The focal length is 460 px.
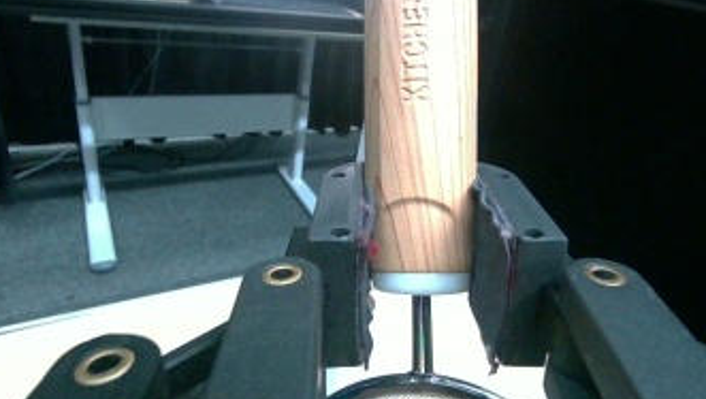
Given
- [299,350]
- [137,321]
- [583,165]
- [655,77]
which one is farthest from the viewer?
[583,165]

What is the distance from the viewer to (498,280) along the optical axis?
8.1 centimetres

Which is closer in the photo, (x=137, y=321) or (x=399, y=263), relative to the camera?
(x=399, y=263)

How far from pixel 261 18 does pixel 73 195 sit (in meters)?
0.98

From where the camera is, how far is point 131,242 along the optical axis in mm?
1432

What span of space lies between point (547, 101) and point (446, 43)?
64.91 inches

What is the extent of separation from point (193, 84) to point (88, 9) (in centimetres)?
89.9

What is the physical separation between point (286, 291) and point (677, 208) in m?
1.49

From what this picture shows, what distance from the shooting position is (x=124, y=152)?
6.246 ft

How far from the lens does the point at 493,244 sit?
3.24 inches

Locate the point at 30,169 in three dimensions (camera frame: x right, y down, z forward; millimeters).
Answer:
(-1113, -104, 1639)

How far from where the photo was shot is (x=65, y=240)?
4.573ft

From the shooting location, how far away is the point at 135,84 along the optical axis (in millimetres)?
1732

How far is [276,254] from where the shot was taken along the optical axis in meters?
1.48

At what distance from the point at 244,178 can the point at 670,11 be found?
1522 millimetres

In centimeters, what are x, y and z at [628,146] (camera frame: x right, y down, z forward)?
(82.7, -16.0, 134.7)

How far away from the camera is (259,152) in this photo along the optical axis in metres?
2.09

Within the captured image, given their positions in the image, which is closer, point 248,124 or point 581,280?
point 581,280

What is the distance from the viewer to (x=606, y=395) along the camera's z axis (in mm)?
56

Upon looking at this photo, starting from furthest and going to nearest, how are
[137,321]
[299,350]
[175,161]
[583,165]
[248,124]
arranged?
[175,161] → [248,124] → [583,165] → [137,321] → [299,350]

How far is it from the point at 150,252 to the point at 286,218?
0.46 meters

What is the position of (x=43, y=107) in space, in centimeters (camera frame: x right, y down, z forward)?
(-113.6, -33.8, 173.4)
